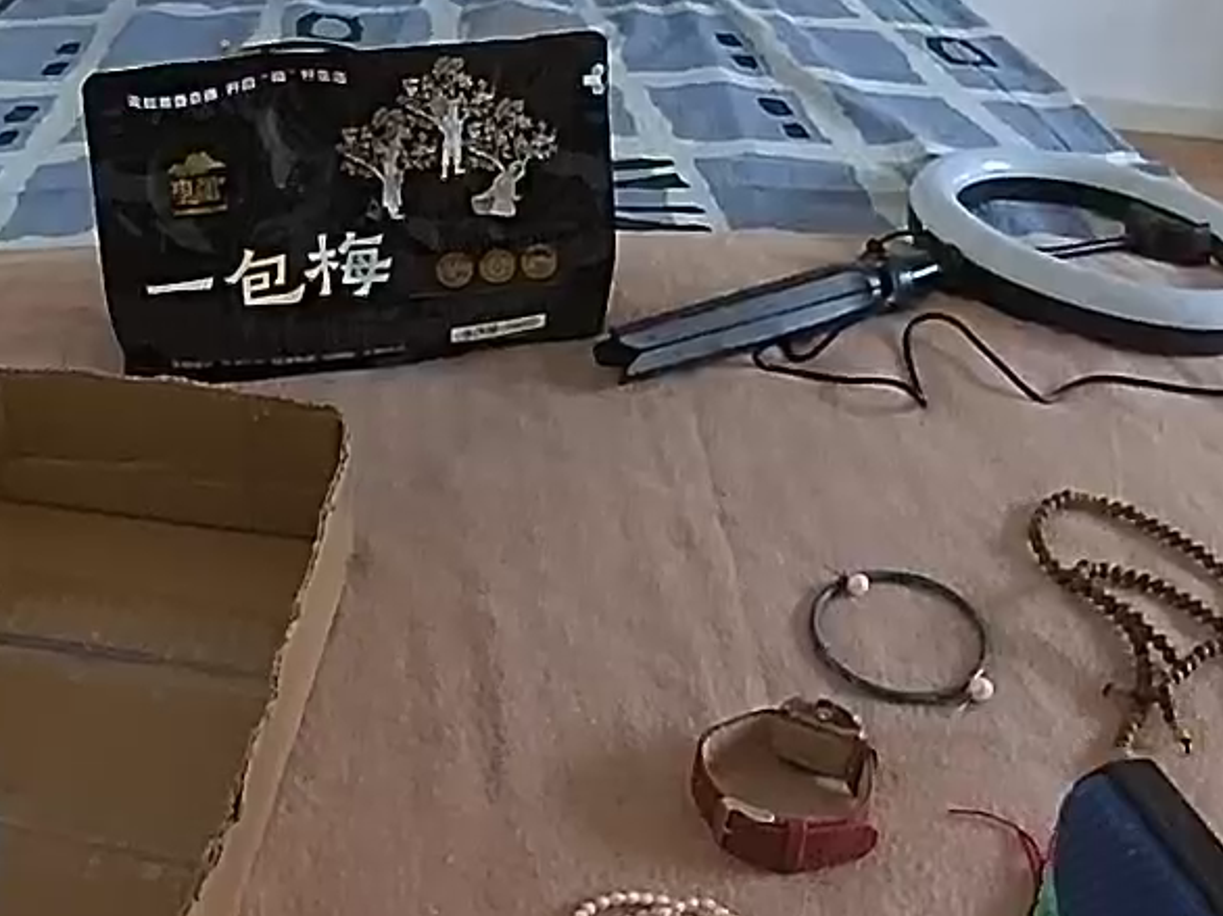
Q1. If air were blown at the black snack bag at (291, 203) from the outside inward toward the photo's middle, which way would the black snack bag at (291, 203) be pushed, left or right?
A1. right

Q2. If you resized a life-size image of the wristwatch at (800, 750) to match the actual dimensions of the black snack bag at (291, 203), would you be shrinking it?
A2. no

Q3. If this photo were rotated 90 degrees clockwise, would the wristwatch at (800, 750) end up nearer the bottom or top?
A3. bottom

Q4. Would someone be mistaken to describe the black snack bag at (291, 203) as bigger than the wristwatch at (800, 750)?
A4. no

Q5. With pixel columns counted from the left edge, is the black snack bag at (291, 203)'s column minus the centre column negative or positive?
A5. negative

